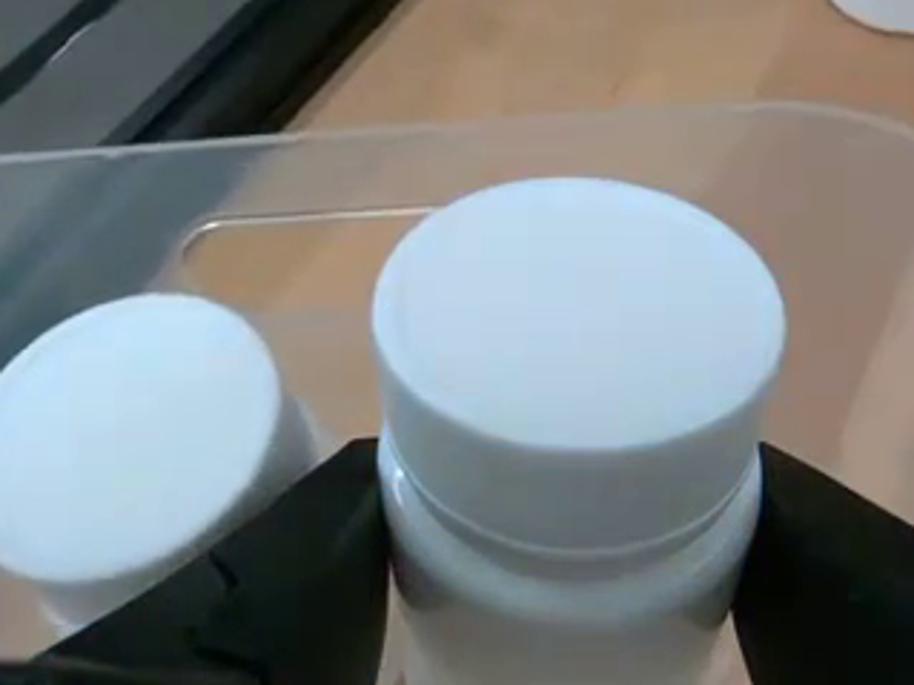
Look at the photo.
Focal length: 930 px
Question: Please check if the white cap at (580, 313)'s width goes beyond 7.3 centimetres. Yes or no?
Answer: No.

